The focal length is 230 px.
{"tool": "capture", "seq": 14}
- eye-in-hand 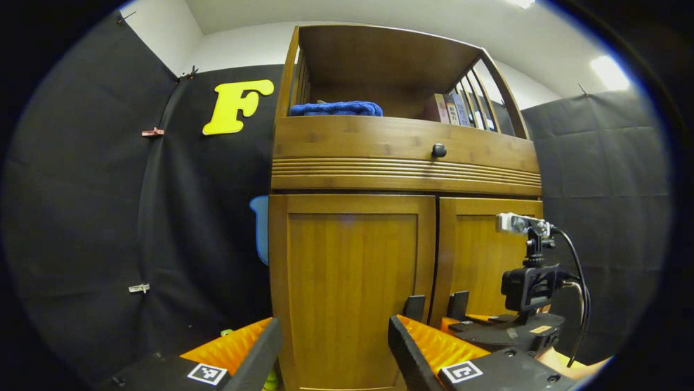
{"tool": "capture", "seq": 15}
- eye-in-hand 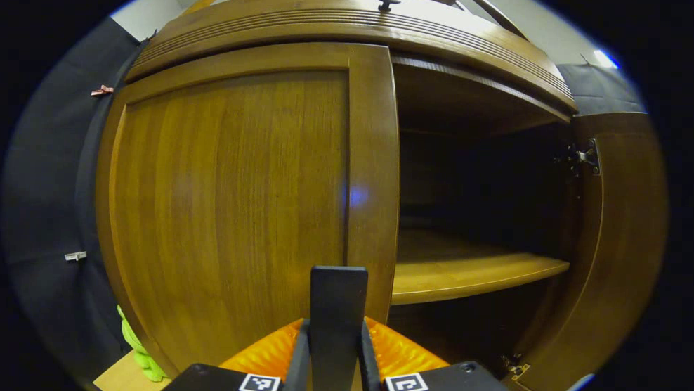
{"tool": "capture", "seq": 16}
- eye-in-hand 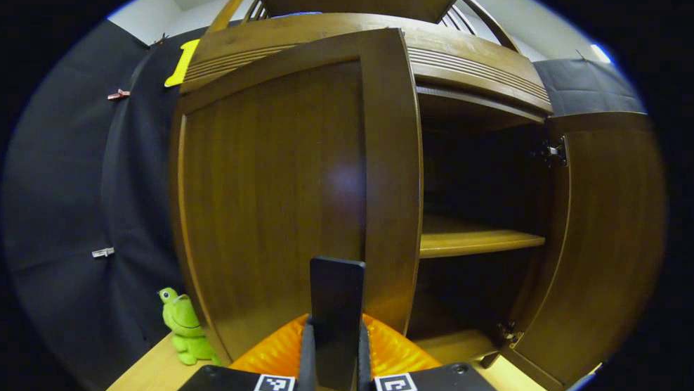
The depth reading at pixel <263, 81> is 16 centimeters.
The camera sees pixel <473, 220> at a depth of 43 centimeters.
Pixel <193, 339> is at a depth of 32 centimeters.
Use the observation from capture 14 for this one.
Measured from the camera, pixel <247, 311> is 73 centimeters away.
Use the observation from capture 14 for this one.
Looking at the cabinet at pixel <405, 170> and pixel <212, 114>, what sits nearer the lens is the cabinet at pixel <405, 170>.
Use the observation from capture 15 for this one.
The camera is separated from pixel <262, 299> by 15 centimeters.
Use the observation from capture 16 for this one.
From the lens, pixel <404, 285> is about 14 centimeters away.
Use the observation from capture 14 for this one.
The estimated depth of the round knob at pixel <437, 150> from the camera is 36 centimeters.
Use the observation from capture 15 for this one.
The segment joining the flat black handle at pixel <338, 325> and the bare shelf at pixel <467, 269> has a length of 15 centimeters.
